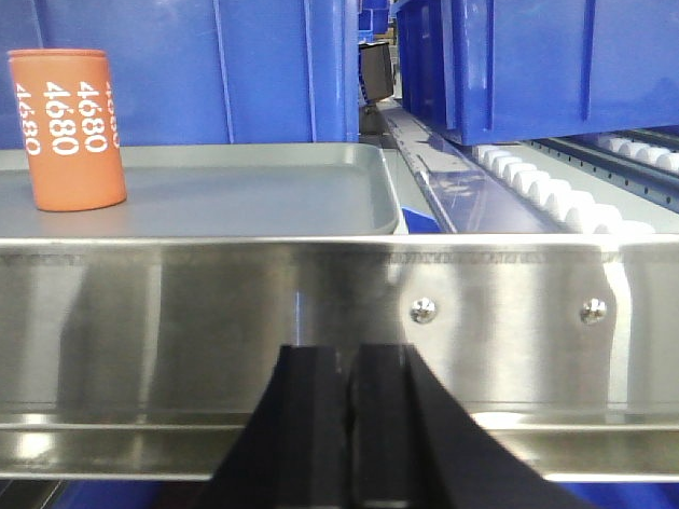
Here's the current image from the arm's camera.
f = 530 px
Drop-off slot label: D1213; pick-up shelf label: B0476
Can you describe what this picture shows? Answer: An orange cylinder printed with 4680 stands on a flat grey tray on a shiny metal frame, with white rollers to the right, blue containers behind and dark gripper fingers at the bottom.
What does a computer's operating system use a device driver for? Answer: It uses a device driver to communicate with and control a piece of hardware.
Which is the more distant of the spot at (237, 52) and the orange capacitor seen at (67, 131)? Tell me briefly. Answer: The spot at (237, 52), by depth.
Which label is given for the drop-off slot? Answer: The drop-off slot's label is D1213.
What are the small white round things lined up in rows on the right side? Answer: White rollers
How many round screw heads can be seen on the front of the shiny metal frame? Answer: Two
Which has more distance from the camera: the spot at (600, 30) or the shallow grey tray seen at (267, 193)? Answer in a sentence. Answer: The spot at (600, 30) is the farther one.
